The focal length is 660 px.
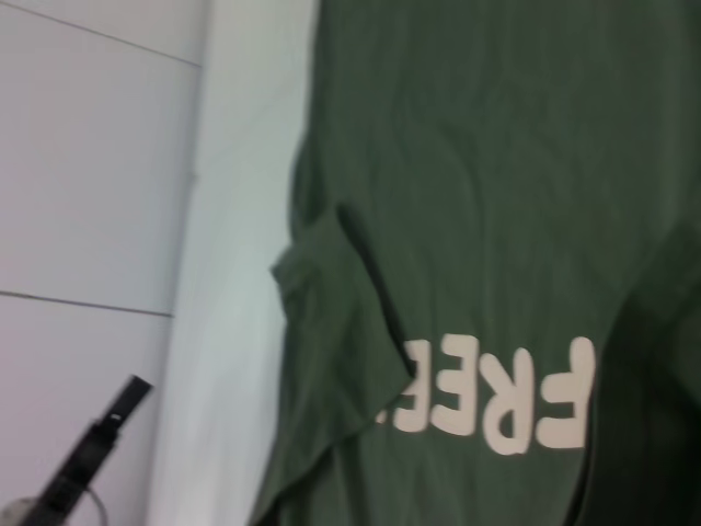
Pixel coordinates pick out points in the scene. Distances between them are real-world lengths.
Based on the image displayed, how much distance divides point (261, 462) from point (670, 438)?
16.60 inches

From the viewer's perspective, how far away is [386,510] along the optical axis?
39.9 centimetres

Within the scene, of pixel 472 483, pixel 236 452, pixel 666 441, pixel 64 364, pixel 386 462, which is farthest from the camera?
pixel 64 364

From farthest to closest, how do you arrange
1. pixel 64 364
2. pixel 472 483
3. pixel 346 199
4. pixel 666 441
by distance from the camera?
1. pixel 64 364
2. pixel 346 199
3. pixel 472 483
4. pixel 666 441

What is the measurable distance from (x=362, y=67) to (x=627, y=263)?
321mm

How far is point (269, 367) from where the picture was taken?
607 mm

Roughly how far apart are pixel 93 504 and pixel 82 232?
360 millimetres

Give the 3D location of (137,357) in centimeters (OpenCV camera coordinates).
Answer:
(-30.4, 12.7, 92.6)

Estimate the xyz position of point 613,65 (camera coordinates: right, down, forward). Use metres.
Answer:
(0.118, -0.092, 0.307)

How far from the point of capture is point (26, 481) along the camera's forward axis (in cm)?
83.1

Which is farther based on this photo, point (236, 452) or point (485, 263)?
point (236, 452)

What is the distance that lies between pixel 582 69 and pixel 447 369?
17.1 centimetres

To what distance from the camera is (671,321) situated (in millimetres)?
244

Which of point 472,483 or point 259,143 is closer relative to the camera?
point 472,483

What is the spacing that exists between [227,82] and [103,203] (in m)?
0.24

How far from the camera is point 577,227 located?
30.8cm

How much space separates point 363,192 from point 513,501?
0.26m

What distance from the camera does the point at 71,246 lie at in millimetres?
908

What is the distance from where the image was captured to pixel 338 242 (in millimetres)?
496

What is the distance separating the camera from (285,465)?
489 millimetres

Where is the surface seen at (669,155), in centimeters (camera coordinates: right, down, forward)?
(12.6, -4.5, 26.9)

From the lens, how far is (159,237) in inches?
38.33

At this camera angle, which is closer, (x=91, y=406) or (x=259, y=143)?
(x=259, y=143)
